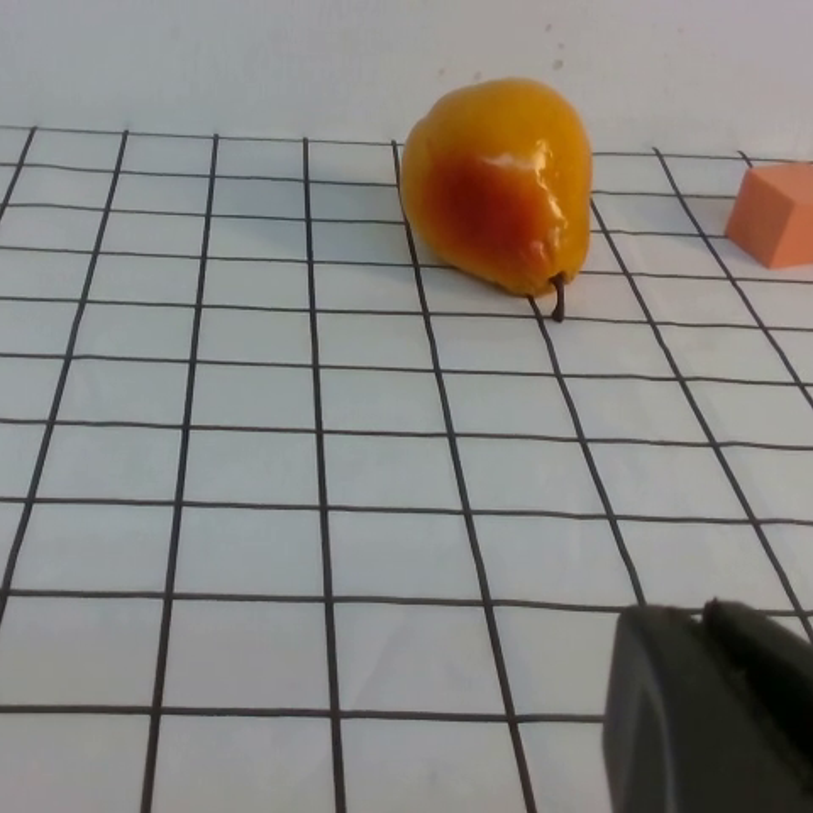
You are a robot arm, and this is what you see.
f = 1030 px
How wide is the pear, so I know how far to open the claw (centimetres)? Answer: roughly 8.6 cm
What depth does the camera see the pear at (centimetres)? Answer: roughly 42.7 cm
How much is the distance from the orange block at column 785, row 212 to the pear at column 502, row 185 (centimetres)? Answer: roughly 15.2 cm
